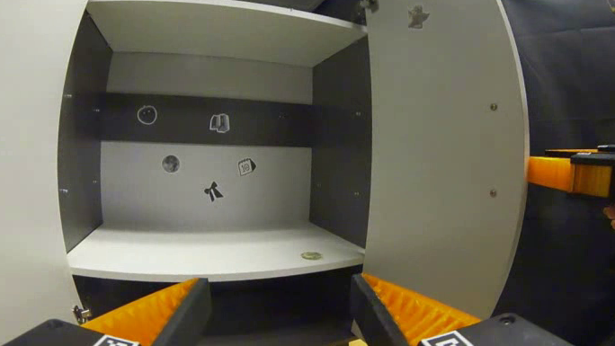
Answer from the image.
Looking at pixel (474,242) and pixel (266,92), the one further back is pixel (266,92).
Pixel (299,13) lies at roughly 40.8 centimetres from the camera.
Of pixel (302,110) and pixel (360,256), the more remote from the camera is pixel (302,110).
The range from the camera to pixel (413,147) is 37.2 centimetres.
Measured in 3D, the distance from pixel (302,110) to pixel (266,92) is 10.1 centimetres.
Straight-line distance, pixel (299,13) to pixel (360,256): 47.5 centimetres.
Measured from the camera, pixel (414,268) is 36.6 centimetres away.
